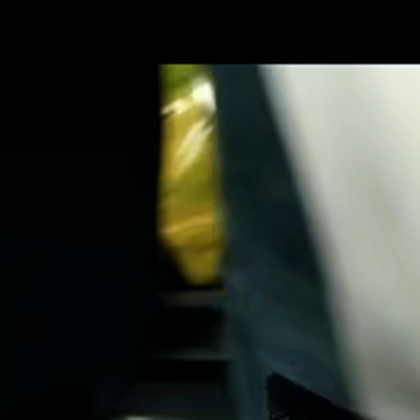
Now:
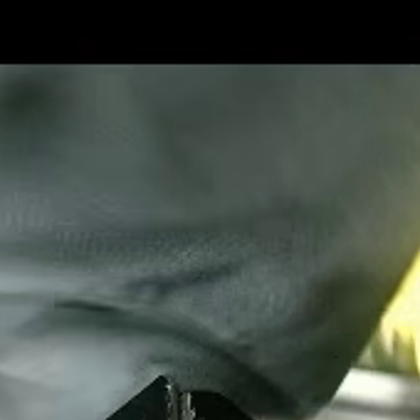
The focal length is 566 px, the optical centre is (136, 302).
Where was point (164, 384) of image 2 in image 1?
on the gripper
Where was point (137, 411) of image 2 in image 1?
on the gripper
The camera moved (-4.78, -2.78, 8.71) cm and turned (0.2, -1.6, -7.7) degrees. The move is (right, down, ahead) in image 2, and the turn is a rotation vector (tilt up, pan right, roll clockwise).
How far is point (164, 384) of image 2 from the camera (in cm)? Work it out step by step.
In image 1: it moves with the camera, so can't triangulate
Estimated depth: about 15.4 cm
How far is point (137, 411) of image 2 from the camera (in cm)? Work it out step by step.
In image 1: it moves with the camera, so can't triangulate
Estimated depth: about 13.3 cm
